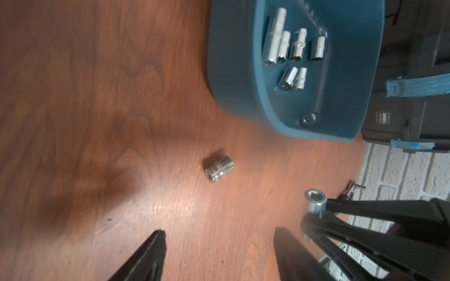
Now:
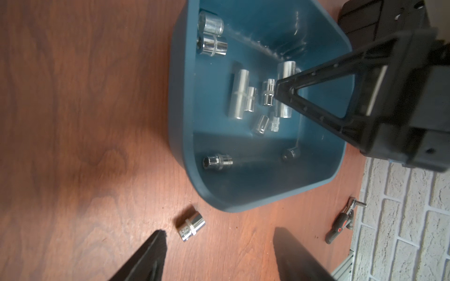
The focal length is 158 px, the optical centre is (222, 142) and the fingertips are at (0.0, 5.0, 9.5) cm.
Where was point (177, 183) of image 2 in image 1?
[208, 122]
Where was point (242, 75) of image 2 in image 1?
[280, 14]
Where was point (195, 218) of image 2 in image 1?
[224, 161]
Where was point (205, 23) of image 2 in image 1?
out of view
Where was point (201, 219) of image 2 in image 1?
[231, 163]
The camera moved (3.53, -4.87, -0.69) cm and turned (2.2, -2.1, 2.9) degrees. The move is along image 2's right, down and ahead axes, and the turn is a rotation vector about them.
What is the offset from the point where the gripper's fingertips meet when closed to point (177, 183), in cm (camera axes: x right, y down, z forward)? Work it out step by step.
Match in image 1: (208, 122)
Lens distortion: small
Without the rotation = (208, 122) rotated by (-2.2, 2.1, -2.9) degrees = (213, 129)
Shift in y = 129 - 183 = -54 px
Pixels from centre = 129 - 142 = -13 px
Depth = (focal length · move down - pixels from centre · move ahead) / shift = (158 · (-4.87) - (-13) · (-0.69)) / (-54) = (-769.46 - 8.97) / (-54) = -778.43 / (-54) = 14.4 cm
Right of the camera ≈ -4.1 cm
Down from the camera ≈ 3.5 cm
Offset = (right, down, depth) - fingertips = (-4.1, 3.5, 14.4) - (0.0, 5.0, 9.5) = (-4.1, -1.5, 4.9) cm
Between the fingers? no
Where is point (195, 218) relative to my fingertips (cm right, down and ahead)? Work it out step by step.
Match in image 1: (224, 161)
Lens distortion: small
Without the rotation = (224, 161) rotated by (-2.2, 2.1, -2.9) degrees = (231, 167)
Shift in y = 167 - 218 = -51 px
Pixels from centre = 167 - 142 = 25 px
Depth = (focal length · move down - pixels from centre · move ahead) / shift = (158 · (-4.87) - 25 · (-0.69)) / (-51) = (-769.46 - (-17.25)) / (-51) = -752.21 / (-51) = 14.7 cm
Right of the camera ≈ -2.5 cm
Down from the camera ≈ 6.6 cm
Offset = (right, down, depth) - fingertips = (-2.5, 6.6, 14.7) - (0.0, 5.0, 9.5) = (-2.5, 1.6, 5.2) cm
Between the fingers? no
